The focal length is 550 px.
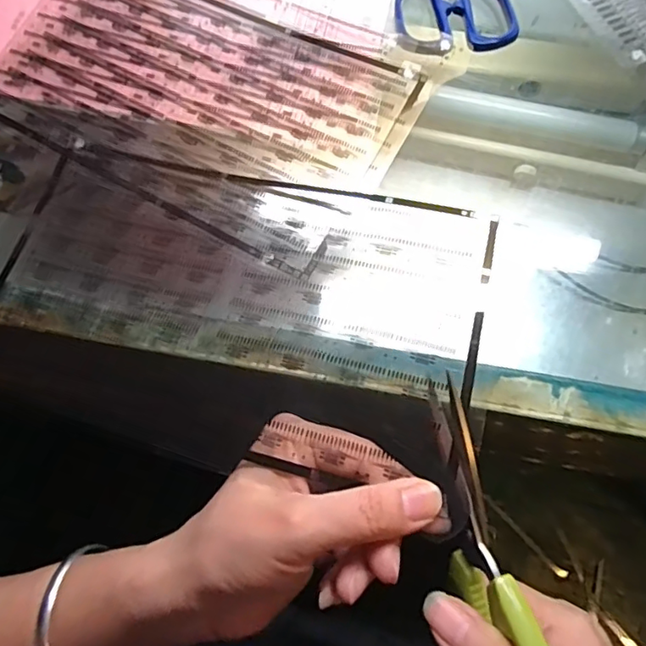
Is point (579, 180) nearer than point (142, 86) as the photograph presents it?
No

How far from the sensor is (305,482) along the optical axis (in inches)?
9.66

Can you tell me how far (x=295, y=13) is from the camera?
13.82 inches

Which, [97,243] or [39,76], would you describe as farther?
[39,76]

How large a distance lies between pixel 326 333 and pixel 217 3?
10.08 inches

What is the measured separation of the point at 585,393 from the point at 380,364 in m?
0.11

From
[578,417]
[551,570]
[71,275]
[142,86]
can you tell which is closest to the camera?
[578,417]

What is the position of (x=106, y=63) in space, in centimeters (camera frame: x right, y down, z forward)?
(-14.3, -17.3, 34.6)

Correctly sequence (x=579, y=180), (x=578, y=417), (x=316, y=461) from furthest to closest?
(x=579, y=180), (x=578, y=417), (x=316, y=461)

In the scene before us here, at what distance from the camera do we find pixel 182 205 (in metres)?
0.31

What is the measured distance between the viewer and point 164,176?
320 mm

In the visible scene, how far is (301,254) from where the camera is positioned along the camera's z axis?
0.983 feet

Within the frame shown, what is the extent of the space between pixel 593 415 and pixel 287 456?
0.503 ft

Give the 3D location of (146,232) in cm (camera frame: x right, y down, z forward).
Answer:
(-10.0, -5.2, 30.7)

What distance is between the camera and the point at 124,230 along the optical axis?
0.31 meters

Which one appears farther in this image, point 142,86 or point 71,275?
point 142,86

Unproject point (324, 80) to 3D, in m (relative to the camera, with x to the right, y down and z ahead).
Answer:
(0.001, -0.155, 0.332)

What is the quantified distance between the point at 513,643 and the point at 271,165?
25.5 cm

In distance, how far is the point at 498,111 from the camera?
46.5 cm

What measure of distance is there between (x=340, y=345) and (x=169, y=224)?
4.99 inches

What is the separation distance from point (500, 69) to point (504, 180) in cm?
12.4

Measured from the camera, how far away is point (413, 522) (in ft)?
0.75

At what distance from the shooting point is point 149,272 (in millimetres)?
300
